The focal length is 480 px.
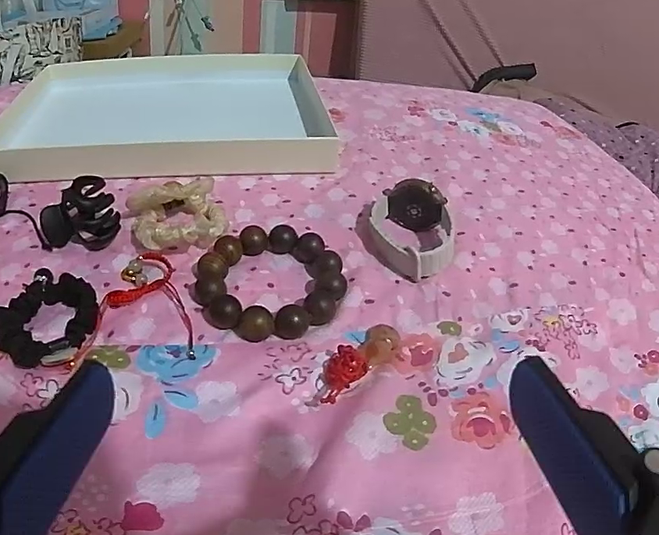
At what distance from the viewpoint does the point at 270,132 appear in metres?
0.45

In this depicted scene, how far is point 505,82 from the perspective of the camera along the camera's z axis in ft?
3.55

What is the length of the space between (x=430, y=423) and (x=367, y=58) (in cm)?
98.0

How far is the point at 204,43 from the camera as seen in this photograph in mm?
1088

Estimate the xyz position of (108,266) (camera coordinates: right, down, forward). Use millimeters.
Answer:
(-141, 1, 287)

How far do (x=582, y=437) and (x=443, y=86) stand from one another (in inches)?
45.12

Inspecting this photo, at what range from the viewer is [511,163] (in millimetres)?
439

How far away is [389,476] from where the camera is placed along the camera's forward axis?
20.0 cm

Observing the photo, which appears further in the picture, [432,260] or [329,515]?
[432,260]

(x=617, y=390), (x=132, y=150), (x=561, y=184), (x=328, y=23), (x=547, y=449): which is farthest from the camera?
(x=328, y=23)

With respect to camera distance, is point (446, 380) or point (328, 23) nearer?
point (446, 380)

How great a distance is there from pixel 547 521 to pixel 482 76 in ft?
3.63

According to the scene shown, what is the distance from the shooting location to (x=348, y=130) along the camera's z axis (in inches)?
18.18

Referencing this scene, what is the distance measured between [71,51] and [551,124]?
2.652ft

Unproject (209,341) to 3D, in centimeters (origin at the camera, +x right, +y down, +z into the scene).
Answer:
(-6.4, 4.1, 25.3)

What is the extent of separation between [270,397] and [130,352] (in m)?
0.08

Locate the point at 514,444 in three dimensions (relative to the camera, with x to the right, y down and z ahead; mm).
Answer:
(91, 90, 216)

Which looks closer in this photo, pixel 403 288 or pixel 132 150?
pixel 403 288

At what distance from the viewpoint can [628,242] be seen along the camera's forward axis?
0.36m

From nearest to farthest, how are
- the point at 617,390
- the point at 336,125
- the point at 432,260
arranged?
1. the point at 617,390
2. the point at 432,260
3. the point at 336,125

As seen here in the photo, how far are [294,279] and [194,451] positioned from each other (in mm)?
131

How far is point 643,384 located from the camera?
0.812 feet

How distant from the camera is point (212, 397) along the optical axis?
0.23 m
